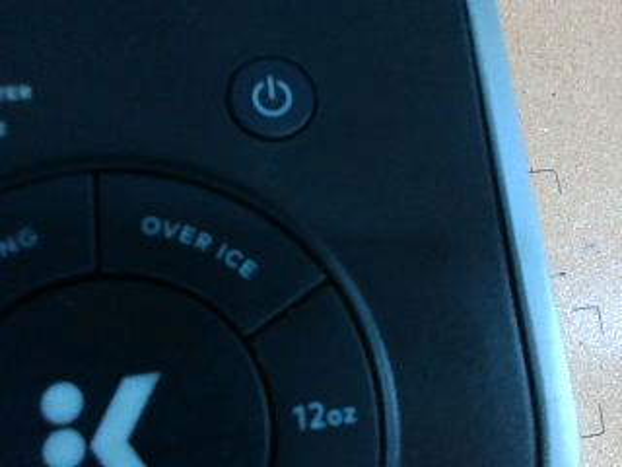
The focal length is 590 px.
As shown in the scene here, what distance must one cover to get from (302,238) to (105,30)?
3.9 centimetres

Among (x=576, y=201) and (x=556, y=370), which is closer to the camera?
(x=556, y=370)

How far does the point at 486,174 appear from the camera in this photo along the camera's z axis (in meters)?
0.09

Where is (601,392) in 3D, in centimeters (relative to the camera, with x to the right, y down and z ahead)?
(18.6, 10.5, 39.8)

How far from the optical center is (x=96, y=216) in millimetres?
75

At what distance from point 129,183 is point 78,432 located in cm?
3.0

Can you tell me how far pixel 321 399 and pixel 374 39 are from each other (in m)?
0.05

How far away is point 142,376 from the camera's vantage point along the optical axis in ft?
0.23

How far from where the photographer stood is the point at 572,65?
440 millimetres

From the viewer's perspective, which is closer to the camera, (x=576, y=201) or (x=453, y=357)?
(x=453, y=357)

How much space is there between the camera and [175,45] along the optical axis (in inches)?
3.24

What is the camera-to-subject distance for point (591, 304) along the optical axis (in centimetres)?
40.8

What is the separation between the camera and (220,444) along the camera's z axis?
7.1 centimetres

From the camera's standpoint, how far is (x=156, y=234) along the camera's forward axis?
75mm

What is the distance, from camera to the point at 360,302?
7.8cm

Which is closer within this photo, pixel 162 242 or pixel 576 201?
pixel 162 242

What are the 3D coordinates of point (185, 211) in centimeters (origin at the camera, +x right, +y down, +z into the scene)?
(-1.7, -0.3, 7.7)

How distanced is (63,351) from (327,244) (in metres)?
0.04

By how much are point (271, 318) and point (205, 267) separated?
11 millimetres

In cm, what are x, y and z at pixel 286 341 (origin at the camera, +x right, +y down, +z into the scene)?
(-0.4, 1.4, 7.5)
